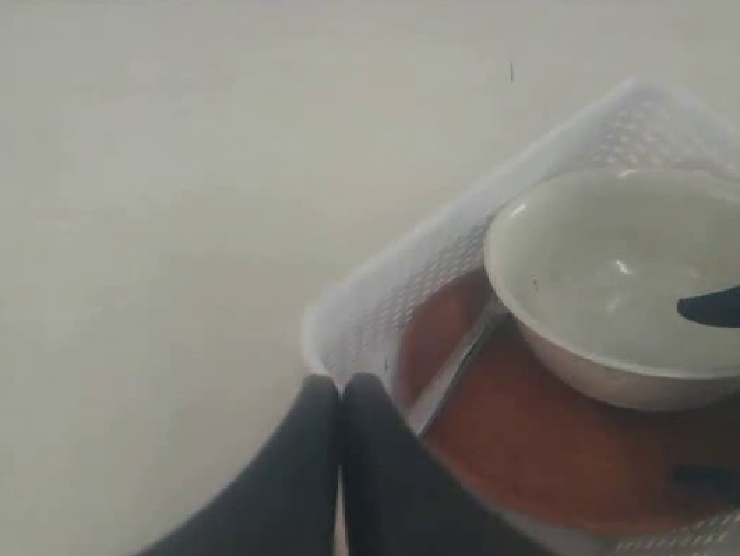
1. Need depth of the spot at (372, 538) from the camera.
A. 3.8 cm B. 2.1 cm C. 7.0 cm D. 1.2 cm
C. 7.0 cm
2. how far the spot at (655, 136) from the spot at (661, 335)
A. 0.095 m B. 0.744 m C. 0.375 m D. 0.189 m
A. 0.095 m
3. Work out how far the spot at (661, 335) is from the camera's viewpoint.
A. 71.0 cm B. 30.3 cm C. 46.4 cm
B. 30.3 cm
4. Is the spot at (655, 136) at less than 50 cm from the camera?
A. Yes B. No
A. Yes
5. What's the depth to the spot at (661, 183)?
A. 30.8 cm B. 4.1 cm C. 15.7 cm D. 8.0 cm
A. 30.8 cm
